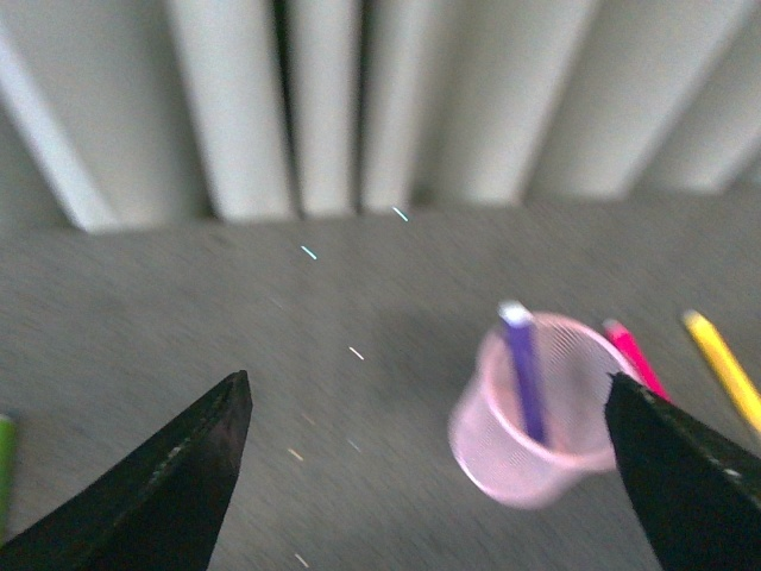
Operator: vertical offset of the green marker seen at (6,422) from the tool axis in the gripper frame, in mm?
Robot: 160 down
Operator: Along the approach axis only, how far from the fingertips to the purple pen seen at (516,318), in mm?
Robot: 138
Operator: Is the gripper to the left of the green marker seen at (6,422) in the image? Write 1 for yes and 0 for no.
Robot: 0
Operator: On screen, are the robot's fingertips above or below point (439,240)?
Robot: below
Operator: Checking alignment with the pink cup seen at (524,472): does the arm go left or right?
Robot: right
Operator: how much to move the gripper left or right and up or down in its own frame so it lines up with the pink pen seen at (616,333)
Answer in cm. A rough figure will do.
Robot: 19 to the right, then 16 down
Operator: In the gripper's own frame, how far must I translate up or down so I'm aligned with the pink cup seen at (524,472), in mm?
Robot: 146 down
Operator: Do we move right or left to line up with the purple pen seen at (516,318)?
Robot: right
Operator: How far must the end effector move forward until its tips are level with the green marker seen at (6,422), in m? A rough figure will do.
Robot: 0.15
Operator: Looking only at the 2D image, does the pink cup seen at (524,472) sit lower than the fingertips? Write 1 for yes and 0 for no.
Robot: 1
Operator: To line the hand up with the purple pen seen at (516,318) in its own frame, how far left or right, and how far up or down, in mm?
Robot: 65 to the right, then 71 down
